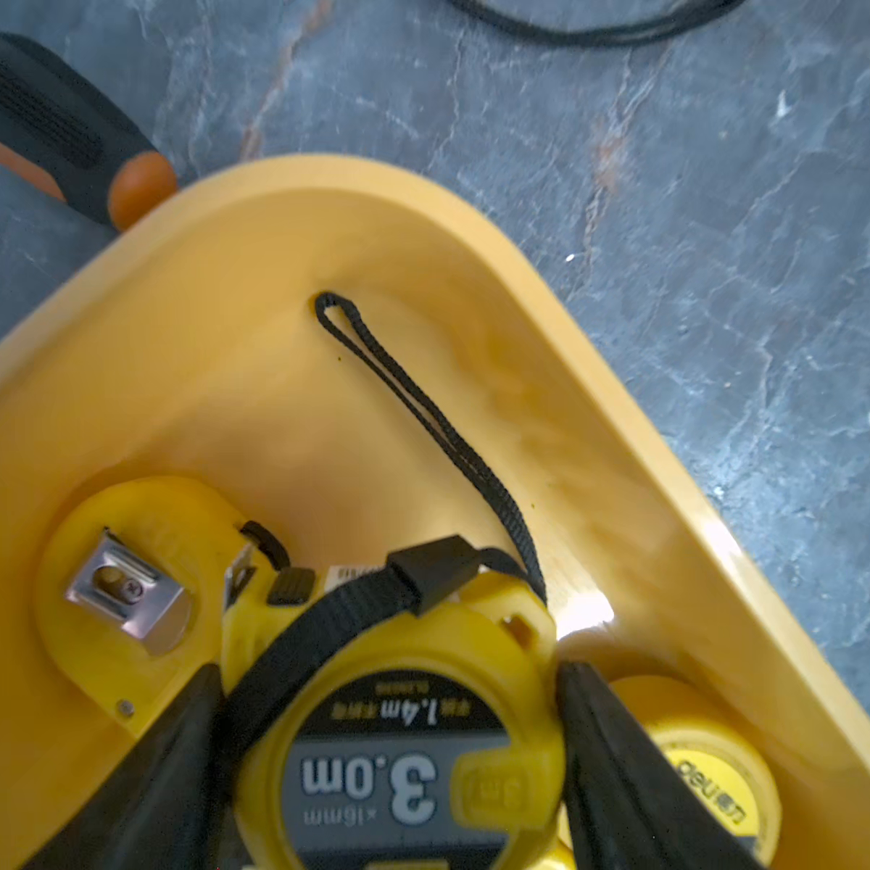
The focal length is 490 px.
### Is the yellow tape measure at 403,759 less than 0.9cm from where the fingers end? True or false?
false

